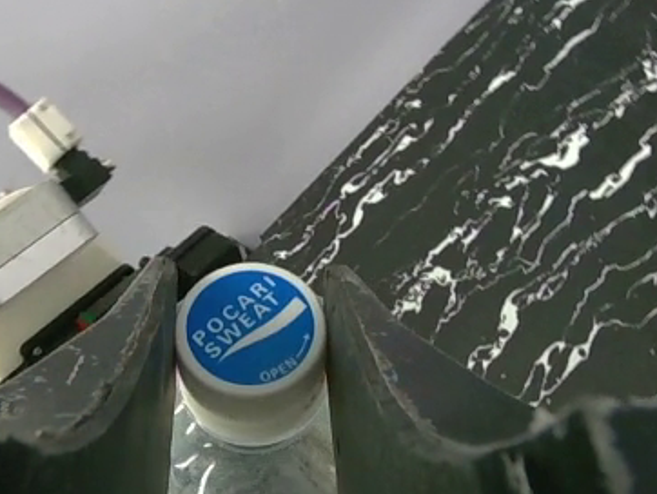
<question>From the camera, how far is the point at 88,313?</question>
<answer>I'd say 9.5 in.</answer>
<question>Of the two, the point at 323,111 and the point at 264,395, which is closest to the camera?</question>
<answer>The point at 264,395 is nearer the lens.</answer>
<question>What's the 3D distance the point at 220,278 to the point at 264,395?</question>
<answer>~1.0 in</answer>
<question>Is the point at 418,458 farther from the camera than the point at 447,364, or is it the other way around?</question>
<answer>Probably the point at 447,364.</answer>
